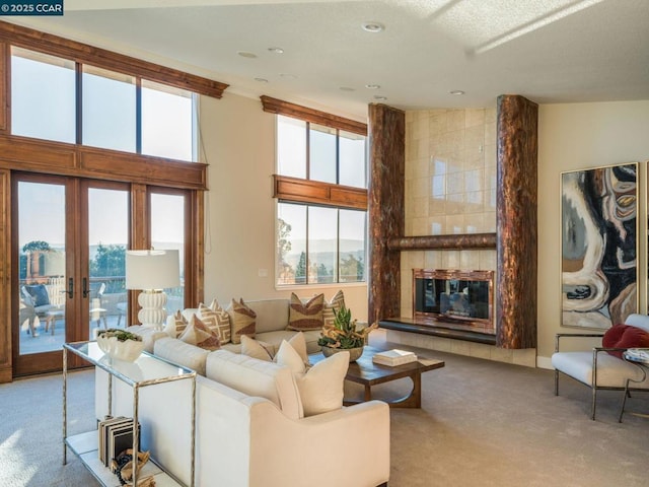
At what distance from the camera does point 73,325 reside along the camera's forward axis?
5273 millimetres

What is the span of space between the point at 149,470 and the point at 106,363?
2.10 ft

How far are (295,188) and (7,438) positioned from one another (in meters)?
5.13

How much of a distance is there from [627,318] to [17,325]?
642 cm

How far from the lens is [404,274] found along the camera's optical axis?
7.02 metres

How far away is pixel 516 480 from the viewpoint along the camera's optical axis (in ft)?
9.02

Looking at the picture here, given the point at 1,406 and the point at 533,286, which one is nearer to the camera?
the point at 1,406

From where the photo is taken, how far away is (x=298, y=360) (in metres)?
2.45

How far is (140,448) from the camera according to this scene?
282cm

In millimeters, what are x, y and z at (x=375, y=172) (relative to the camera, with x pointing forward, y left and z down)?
(6746, -752, -1035)

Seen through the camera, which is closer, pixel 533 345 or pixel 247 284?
pixel 533 345

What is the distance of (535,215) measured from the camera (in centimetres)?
559

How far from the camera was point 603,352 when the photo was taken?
14.2 feet

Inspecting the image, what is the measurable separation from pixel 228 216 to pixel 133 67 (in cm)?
225

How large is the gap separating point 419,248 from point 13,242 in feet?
16.3

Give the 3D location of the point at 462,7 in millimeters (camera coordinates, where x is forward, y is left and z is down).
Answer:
(3496, -1054, -1795)

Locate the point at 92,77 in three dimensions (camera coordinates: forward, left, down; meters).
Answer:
(5.48, 2.77, -1.98)

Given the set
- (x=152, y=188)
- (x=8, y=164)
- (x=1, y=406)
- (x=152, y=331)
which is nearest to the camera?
(x=152, y=331)

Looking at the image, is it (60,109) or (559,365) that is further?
(60,109)

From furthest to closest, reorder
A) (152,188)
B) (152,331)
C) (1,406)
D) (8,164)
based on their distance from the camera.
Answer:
(152,188) → (8,164) → (1,406) → (152,331)

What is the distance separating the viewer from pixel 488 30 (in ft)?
12.5

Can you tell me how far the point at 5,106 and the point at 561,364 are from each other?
6094 mm

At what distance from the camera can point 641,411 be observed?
13.0ft
